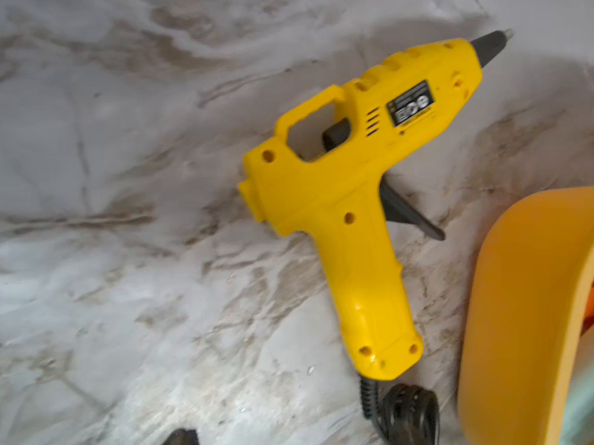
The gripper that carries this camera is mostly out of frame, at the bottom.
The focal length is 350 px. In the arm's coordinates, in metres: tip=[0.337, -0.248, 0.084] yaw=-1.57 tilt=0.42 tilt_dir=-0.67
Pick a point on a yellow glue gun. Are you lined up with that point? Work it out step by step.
Yellow glue gun: pixel (327, 197)
Where the gripper would land: (255, 339)
Offset right in the picture ~ 0.025 m
Offset up in the picture ~ 0.062 m
Picture right, in the arm's axes = (cos(yaw), sin(yaw)) = (cos(-1.57), sin(-1.57)) = (0.001, -1.000)
Picture up, in the arm's axes = (-sin(yaw), cos(yaw)) = (1.000, 0.001)
Move = offset right * picture right + offset up * picture up = 0.025 * (0.001, -1.000) + 0.062 * (1.000, 0.001) = (0.062, -0.025) m
Target = tip + move = (0.337, -0.248) + (0.062, -0.025) = (0.399, -0.273) m
Length of the move = sqrt(0.062**2 + (-0.025)**2) = 0.067 m
Lined up (within 0.02 m)? 0.067 >= 0.02, so no
